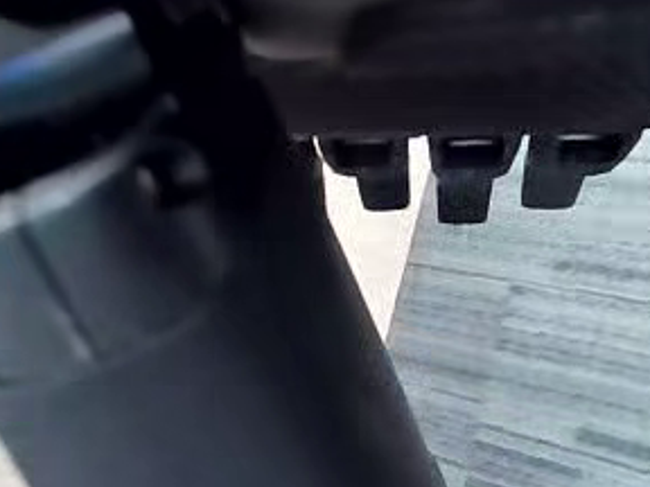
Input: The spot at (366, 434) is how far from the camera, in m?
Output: 0.060
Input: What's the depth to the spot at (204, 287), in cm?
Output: 5.0
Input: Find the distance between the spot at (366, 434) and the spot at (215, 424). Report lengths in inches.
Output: 0.6
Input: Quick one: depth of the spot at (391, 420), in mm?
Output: 63
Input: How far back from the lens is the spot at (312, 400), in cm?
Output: 5.5
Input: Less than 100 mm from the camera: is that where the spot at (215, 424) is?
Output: Yep.
